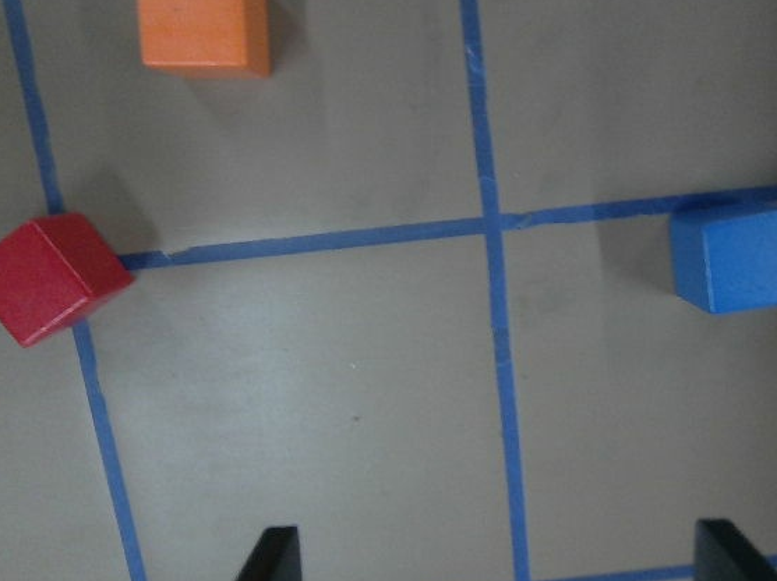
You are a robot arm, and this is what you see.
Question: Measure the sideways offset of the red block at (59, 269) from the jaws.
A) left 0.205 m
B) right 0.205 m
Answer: A

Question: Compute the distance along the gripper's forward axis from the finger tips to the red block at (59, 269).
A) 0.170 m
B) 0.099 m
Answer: A

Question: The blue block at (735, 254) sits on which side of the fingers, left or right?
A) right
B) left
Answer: A

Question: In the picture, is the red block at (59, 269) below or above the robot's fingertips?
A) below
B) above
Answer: B

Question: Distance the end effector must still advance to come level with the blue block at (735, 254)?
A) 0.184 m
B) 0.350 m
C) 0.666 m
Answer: A

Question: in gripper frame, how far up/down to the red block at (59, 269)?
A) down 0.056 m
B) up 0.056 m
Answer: B

